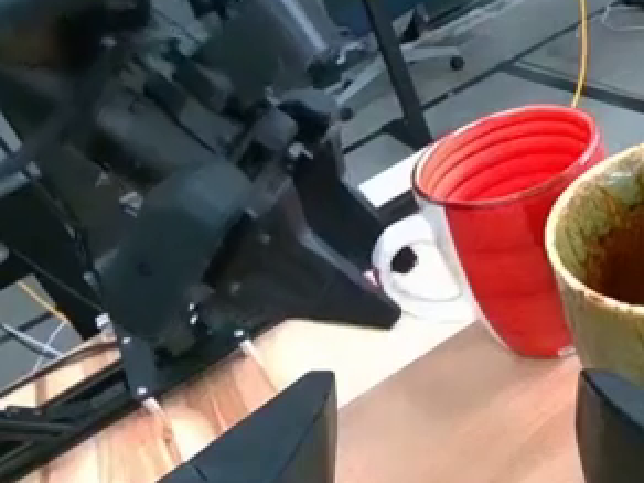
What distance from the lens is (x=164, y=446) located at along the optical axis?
655 mm

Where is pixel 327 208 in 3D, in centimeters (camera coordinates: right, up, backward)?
(0.3, 1.4, -31.7)

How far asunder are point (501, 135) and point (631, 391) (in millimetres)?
280

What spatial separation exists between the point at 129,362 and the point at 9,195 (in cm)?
43.8

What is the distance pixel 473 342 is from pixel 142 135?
0.204 meters

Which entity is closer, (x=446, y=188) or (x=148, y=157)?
(x=148, y=157)

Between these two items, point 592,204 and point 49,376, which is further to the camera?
point 49,376

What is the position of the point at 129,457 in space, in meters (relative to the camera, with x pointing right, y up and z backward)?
(-0.175, -0.198, -0.663)

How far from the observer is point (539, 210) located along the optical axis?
291mm

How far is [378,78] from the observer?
11.481 ft

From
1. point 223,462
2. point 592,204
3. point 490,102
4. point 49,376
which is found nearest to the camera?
point 223,462

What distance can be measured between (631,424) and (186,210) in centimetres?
19.5

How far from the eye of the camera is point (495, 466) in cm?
31.3

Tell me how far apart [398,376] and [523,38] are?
11.961ft

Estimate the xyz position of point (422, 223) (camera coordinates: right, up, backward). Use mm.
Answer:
(48, 8, -336)

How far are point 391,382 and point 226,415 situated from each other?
31.2 centimetres

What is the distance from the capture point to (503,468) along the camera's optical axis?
0.310m

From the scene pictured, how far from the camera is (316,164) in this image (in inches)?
11.85

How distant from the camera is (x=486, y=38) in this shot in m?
3.873

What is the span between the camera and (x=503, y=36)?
149.81 inches

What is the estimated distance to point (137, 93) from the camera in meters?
0.289

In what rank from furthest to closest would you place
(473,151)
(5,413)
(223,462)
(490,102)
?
(490,102) → (5,413) → (473,151) → (223,462)

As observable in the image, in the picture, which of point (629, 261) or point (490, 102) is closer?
point (629, 261)
